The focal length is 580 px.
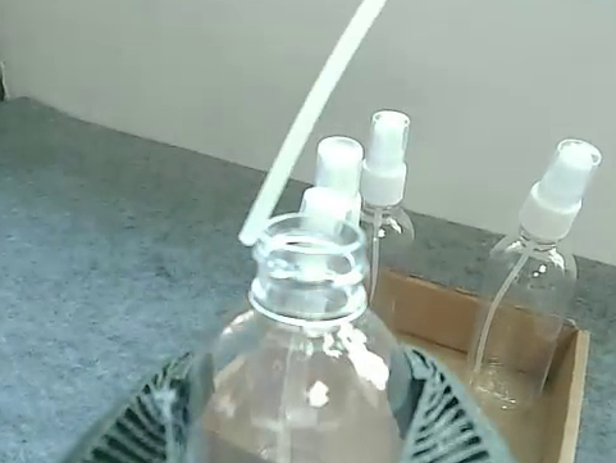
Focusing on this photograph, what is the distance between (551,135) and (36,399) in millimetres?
377

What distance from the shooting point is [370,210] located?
28.4 centimetres

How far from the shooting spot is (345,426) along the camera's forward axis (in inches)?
4.07

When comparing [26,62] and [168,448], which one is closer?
[168,448]

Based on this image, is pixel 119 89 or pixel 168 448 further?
pixel 119 89

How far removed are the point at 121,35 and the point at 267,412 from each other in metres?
0.572

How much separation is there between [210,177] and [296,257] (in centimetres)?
45.8

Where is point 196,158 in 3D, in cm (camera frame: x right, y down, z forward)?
(-11.2, -7.3, 58.7)

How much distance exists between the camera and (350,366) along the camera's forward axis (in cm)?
10.6

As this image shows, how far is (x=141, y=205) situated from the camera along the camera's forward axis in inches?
19.40

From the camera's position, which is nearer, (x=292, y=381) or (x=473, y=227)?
(x=292, y=381)

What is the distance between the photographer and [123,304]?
1.223 feet

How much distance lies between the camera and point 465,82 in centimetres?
44.1

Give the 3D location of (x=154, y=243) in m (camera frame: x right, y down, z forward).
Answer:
(-0.117, 0.009, 0.442)

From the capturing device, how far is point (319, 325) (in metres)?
0.106

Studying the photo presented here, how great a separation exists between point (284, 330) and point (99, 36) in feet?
1.931

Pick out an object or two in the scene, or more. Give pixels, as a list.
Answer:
- shallow brown cardboard box (555, 420)
- clear plastic bottle (304, 417)

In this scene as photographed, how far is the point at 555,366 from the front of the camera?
31.8cm
